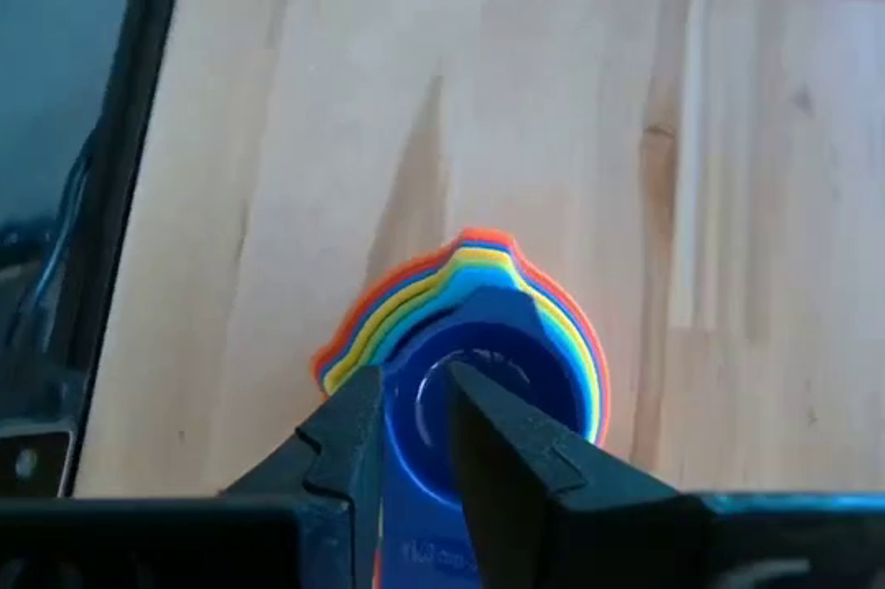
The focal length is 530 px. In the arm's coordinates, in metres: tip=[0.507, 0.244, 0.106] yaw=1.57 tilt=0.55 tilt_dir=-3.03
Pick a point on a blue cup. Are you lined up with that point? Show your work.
Blue cup: at (512, 374)
Going straight down, the gripper lands at: (417, 387)
Offset right in the image ~ 0.027 m
Offset up in the image ~ 0.003 m
Image right, in the arm's axes = (cos(yaw), sin(yaw)) = (cos(1.57), sin(1.57)) = (0.001, 1.000)
Image up, in the arm's axes = (-sin(yaw), cos(yaw)) = (-1.000, 0.001)
Move = offset right * image right + offset up * image up = 0.027 * (0.001, 1.000) + 0.003 * (-1.000, 0.001) = (-0.003, 0.027) m
New position = tip + move = (0.507, 0.244) + (-0.003, 0.027) = (0.504, 0.271) m
Length of the move = sqrt((-0.003)**2 + 0.027**2) = 0.027 m
Lined up (within 0.02 m)? 0.027 >= 0.02, so no
